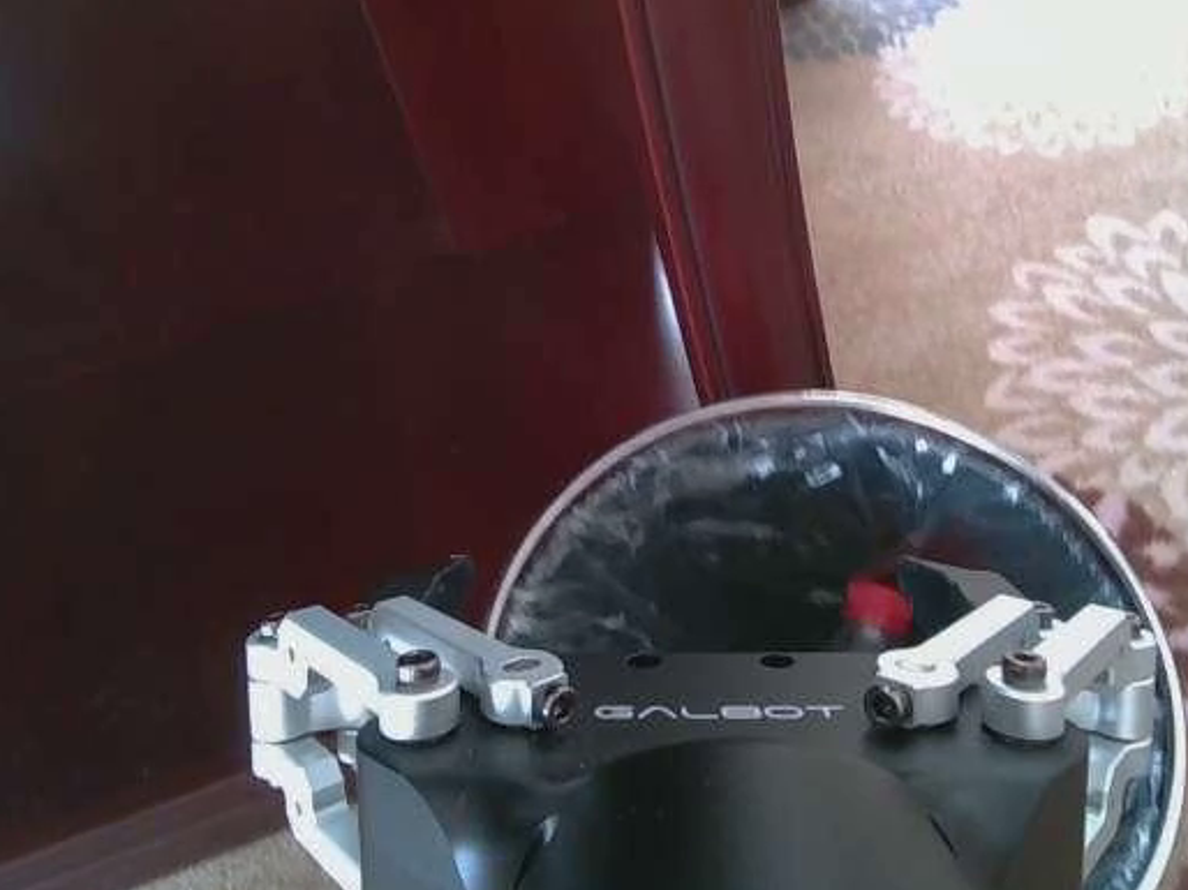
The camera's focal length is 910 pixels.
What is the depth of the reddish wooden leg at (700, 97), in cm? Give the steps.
Real size ≈ 6.8 cm
Edge pixels: (638, 105), (788, 88)
Size in the image = √((788 − 638)² + (105 − 88)²) = 151 px
Distance = focal length × real size / size in the image = 910 × 6.8 / 151 = 41.0 cm
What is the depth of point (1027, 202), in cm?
89.5
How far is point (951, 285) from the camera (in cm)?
82.7
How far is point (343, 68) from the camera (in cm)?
69.6
